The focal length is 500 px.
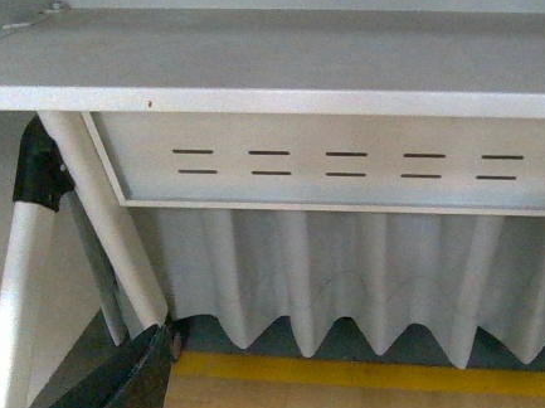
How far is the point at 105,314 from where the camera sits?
2.611 ft

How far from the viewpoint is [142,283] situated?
733 mm

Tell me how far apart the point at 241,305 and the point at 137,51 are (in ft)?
1.355

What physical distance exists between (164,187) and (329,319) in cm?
34.5

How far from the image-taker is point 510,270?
2.317 feet

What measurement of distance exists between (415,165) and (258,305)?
14.30 inches

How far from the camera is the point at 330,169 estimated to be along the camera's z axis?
1.935ft

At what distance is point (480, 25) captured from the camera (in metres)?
0.490

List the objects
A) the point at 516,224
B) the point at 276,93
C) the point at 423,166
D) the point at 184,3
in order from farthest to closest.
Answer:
the point at 516,224 > the point at 423,166 > the point at 184,3 > the point at 276,93

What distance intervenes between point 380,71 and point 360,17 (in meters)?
0.089

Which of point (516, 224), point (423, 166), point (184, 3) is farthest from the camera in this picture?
point (516, 224)

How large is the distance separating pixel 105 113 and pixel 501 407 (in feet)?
2.198

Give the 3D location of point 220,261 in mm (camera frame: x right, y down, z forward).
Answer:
(-72, 82, 722)

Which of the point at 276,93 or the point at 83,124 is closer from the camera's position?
the point at 276,93

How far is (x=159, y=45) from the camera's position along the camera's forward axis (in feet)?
1.656

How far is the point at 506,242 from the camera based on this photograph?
68.1cm

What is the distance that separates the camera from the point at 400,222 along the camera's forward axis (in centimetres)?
65.5

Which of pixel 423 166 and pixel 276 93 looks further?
pixel 423 166

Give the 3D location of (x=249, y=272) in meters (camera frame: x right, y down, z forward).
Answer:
(-0.033, 0.104, 0.760)

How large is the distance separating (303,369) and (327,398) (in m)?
0.067

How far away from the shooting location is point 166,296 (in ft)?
2.679

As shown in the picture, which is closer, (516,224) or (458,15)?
(458,15)

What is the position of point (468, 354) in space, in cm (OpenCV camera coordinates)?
(31.1, 23.8, 76.1)
